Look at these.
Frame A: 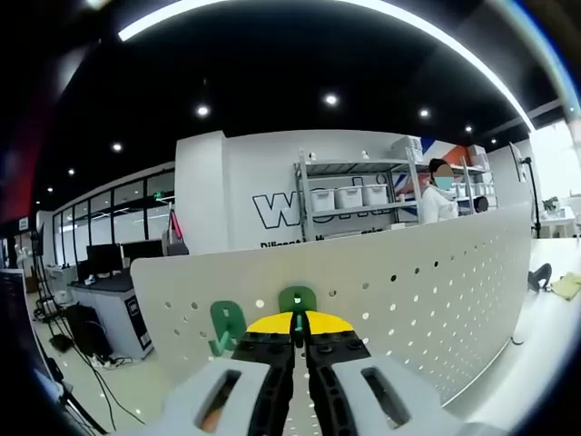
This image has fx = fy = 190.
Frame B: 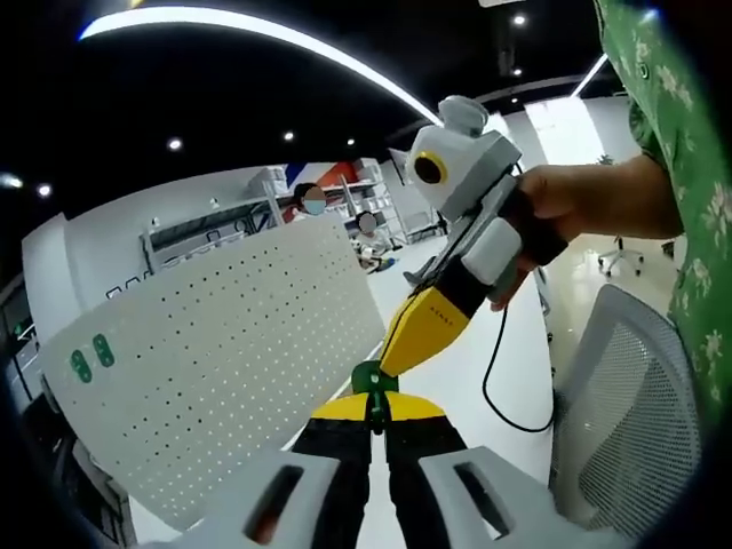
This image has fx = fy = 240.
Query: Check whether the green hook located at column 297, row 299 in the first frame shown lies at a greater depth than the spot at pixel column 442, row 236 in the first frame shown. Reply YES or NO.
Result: NO
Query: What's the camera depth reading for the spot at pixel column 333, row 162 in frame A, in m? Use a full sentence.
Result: The spot at pixel column 333, row 162 in frame A is at a depth of 2.1 metres.
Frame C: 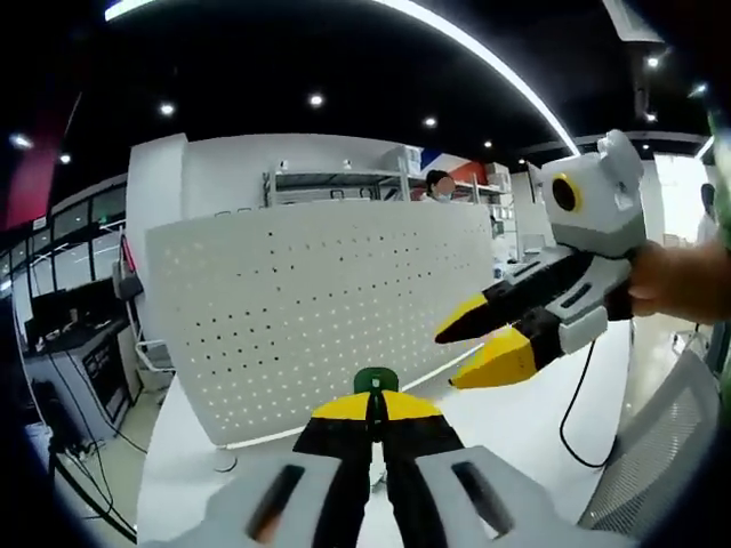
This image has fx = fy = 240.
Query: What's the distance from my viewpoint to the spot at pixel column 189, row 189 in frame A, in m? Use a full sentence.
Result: In camera coordinates, the spot at pixel column 189, row 189 in frame A has a depth of 2.2 metres.
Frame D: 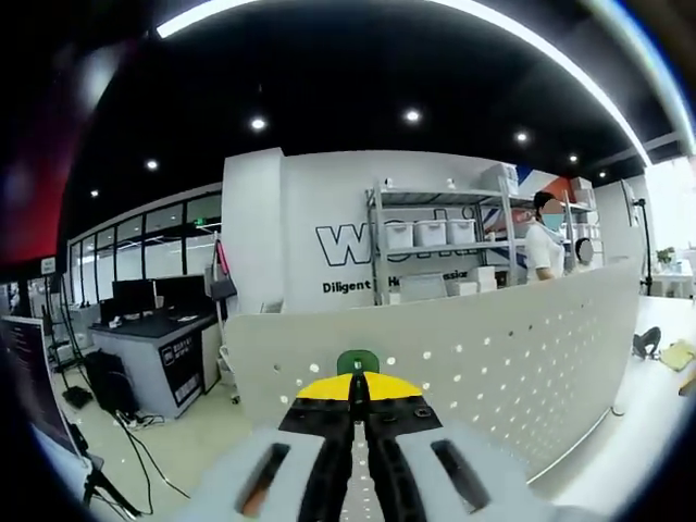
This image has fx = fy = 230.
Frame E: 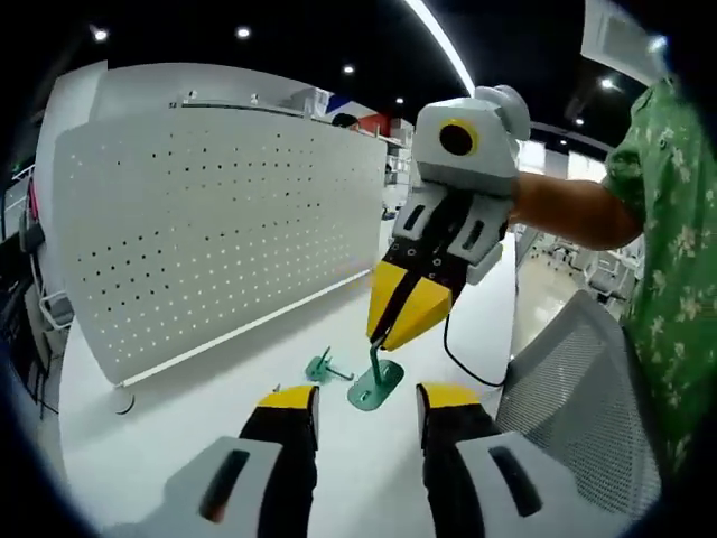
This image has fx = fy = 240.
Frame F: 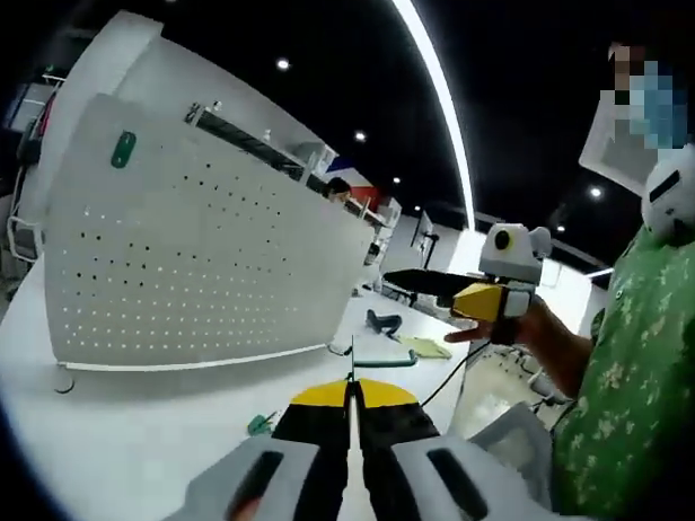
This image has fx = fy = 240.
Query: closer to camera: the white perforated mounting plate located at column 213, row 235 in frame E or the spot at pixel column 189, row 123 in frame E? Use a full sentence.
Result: Between the white perforated mounting plate located at column 213, row 235 in frame E and the spot at pixel column 189, row 123 in frame E, the one that comes first in depth is the spot at pixel column 189, row 123 in frame E.
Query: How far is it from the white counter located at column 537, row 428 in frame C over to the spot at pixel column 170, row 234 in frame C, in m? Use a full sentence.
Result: The actual distance between the white counter located at column 537, row 428 in frame C and the spot at pixel column 170, row 234 in frame C is close to 0.6 metres.
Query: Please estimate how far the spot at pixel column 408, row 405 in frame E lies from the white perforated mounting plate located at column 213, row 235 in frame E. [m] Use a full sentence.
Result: The actual distance between the spot at pixel column 408, row 405 in frame E and the white perforated mounting plate located at column 213, row 235 in frame E is close to 0.4 metres.
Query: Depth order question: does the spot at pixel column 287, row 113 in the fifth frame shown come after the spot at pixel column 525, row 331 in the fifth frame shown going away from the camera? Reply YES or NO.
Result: YES
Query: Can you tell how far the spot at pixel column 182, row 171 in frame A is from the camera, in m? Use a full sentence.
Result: The distance between the lens and the spot at pixel column 182, row 171 in frame A is 2.2 metres.
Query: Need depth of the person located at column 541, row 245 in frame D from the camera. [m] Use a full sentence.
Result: The distance from the camera to the person located at column 541, row 245 in frame D comes out to 1.2 metres.
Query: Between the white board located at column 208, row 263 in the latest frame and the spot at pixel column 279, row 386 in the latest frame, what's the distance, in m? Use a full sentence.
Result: The white board located at column 208, row 263 in the latest frame and the spot at pixel column 279, row 386 in the latest frame sit about 0.3 metres from each other.
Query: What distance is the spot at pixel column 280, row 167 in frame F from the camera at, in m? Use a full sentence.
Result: The camera sees the spot at pixel column 280, row 167 in frame F at a depth of 3.0 metres.
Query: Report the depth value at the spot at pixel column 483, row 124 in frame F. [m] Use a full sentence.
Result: The camera is separated from the spot at pixel column 483, row 124 in frame F by 2.2 metres.
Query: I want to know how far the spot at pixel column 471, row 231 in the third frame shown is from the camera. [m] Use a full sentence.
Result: The spot at pixel column 471, row 231 in the third frame shown has a depth from the camera of 0.5 metres.
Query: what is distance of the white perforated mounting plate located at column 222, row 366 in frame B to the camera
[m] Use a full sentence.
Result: The distance between the lens and the white perforated mounting plate located at column 222, row 366 in frame B is 0.3 metres.
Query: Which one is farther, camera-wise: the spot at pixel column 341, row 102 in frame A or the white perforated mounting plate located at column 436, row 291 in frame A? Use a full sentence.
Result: Between the spot at pixel column 341, row 102 in frame A and the white perforated mounting plate located at column 436, row 291 in frame A, the object deeper in the scene is the spot at pixel column 341, row 102 in frame A.
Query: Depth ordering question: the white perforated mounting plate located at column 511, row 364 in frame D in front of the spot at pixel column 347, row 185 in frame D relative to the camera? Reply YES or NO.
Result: YES
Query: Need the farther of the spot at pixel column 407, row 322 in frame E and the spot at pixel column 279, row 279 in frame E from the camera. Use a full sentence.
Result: Out of the spot at pixel column 407, row 322 in frame E and the spot at pixel column 279, row 279 in frame E, the one further from the camera is the spot at pixel column 279, row 279 in frame E.
